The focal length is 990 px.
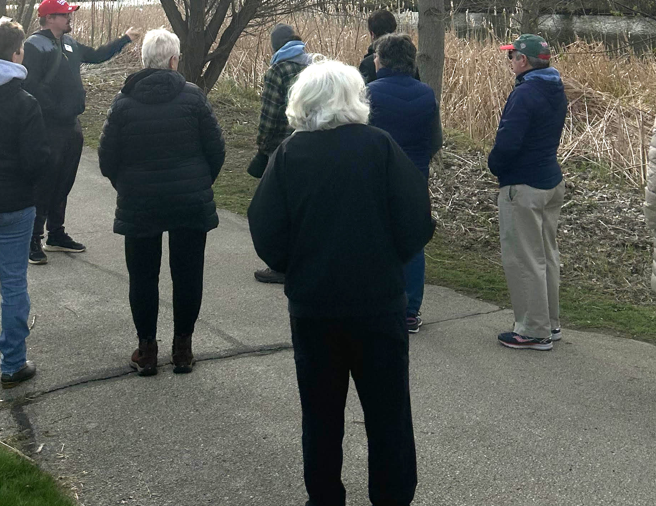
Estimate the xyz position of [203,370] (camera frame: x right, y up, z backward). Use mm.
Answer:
(-677, -640, -5401)

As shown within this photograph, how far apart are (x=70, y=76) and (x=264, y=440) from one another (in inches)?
142

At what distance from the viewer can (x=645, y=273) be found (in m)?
7.40

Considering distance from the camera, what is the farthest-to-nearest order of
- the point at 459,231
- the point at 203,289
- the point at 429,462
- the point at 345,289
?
the point at 459,231, the point at 203,289, the point at 429,462, the point at 345,289

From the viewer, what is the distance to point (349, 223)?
130 inches

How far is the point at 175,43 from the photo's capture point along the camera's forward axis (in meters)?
5.12

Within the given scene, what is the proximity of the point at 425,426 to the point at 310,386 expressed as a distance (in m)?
1.44

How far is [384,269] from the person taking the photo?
11.0ft

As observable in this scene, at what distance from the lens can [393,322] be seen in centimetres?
338

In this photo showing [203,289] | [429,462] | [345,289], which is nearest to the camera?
[345,289]

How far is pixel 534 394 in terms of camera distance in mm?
5160

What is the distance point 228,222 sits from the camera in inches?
347

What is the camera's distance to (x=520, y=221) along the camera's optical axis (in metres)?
5.78

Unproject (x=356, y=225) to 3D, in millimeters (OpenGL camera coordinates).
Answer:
(95, 92, -3309)

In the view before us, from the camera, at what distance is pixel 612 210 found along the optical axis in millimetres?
8644

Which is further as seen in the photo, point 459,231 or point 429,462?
point 459,231

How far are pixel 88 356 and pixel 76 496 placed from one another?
164 cm

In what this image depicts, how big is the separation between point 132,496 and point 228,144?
8.15 meters

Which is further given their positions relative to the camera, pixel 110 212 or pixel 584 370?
pixel 110 212

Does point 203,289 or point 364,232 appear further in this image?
point 203,289

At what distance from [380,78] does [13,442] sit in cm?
281

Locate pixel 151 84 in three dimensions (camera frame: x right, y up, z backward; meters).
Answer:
(-0.91, 0.86, -5.01)

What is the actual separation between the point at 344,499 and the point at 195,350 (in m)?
2.33
